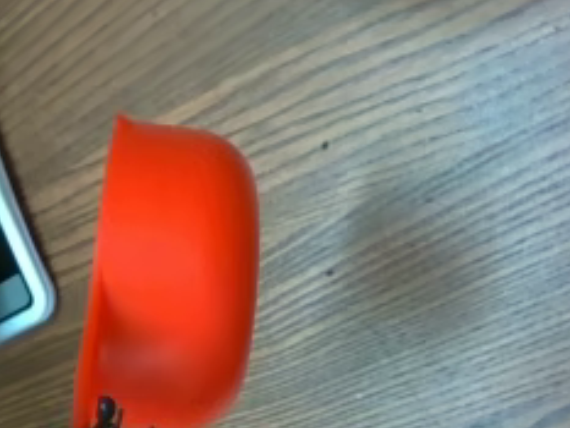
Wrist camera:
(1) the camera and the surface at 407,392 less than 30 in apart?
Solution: Yes.
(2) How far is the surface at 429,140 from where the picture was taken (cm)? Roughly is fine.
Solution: It's about 32 cm away.
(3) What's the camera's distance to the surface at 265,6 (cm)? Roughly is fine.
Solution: Looks like 34 cm.
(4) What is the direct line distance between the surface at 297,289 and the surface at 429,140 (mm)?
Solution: About 77 mm apart.
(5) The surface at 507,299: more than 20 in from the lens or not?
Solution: No.
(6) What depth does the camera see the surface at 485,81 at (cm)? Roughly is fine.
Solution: Close to 32 cm.
